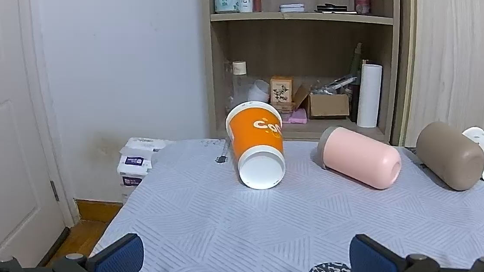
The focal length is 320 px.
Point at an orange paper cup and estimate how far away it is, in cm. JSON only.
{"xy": [254, 124], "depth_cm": 44.7}
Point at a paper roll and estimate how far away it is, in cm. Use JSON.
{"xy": [372, 73], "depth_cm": 80.1}
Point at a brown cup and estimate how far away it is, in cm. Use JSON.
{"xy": [456, 159], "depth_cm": 37.5}
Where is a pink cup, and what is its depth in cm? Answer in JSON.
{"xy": [374, 162], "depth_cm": 39.5}
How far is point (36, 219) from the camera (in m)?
1.205
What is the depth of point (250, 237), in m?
0.332
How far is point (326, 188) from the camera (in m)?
0.420
